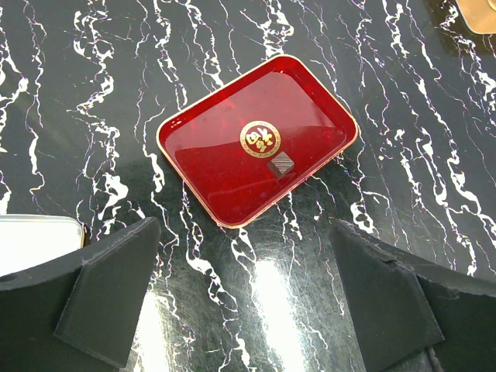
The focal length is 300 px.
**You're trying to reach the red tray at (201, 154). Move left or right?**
The answer is left.

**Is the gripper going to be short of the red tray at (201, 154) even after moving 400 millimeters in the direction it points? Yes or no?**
no

